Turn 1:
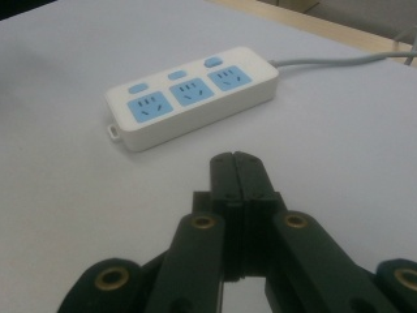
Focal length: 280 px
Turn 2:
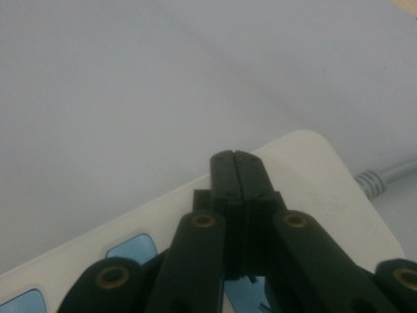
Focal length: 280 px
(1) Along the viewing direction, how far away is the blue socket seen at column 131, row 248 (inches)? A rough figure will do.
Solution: 4
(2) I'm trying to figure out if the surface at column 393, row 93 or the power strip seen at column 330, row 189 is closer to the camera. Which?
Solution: power strip seen at column 330, row 189
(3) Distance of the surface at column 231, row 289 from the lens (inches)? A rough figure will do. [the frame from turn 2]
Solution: 3
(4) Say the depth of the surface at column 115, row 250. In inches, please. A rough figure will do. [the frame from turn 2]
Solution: 4
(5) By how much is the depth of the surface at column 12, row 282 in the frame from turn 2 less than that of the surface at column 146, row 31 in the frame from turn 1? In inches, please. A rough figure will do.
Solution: 12
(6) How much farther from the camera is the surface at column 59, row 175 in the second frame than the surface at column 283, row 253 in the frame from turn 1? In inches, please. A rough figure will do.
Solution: 3
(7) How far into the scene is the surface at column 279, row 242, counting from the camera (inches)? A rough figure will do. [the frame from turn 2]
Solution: 3
